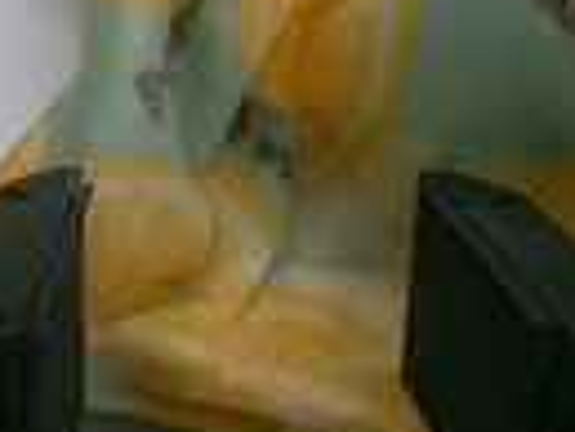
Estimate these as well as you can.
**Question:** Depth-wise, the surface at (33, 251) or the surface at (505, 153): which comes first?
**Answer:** The surface at (33, 251).

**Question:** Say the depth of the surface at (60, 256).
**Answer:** 8.8 cm.

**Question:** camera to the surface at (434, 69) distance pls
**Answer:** 10.8 cm.

